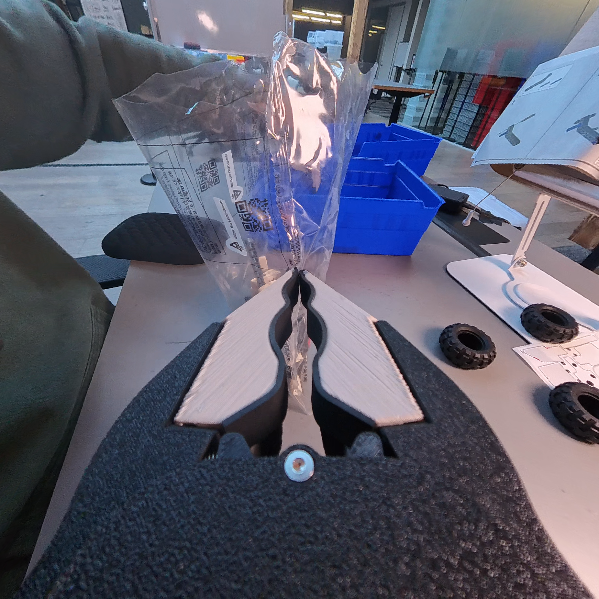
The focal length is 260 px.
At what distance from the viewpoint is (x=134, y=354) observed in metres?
0.278

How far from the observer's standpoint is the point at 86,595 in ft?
0.124

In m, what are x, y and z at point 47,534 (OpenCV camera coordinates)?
(-0.166, 0.154, 0.174)

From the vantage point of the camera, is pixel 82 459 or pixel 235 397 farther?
pixel 82 459

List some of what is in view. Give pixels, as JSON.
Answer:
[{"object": "clear bag", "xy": [247, 162]}]

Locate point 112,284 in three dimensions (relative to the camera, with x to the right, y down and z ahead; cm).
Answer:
(-32.5, -2.7, 45.7)

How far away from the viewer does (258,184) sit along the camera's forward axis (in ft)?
0.446

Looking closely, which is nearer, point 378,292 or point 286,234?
point 286,234

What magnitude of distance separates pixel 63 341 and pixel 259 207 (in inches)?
9.61

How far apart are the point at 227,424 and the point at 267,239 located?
4.23 inches

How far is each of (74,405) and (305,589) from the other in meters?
0.281

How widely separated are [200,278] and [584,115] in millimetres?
479

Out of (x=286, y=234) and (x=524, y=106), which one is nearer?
(x=286, y=234)

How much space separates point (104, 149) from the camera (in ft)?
9.626

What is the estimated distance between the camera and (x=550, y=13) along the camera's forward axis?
300.7 cm

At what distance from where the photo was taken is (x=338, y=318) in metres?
0.098

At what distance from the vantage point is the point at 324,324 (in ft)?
0.313

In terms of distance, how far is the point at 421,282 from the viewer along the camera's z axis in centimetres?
40.2
